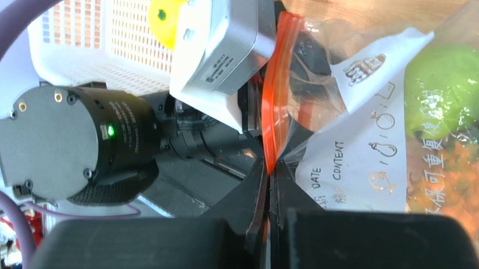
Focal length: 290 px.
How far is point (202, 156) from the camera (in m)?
0.211
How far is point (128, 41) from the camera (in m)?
0.474
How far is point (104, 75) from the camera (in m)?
0.446
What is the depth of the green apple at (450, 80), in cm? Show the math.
True size: about 7.6 cm
Endpoints: (450, 44), (451, 132)
Size in pixels = sqrt((451 - 450)^2 + (132 - 44)^2) = 88 px
Distance = focal length * true size / size in pixels = 290 * 7.6 / 88 = 25.0 cm
